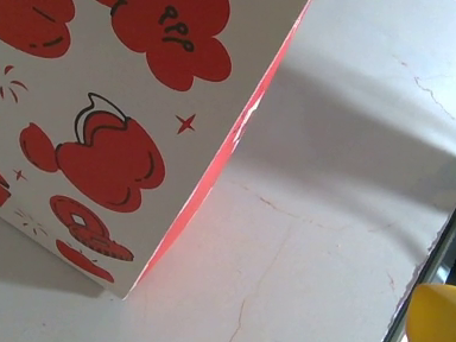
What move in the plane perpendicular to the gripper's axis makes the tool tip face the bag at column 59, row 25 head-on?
left: 3.7cm, then up: 4.1cm
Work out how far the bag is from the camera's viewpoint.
approximately 14.3cm
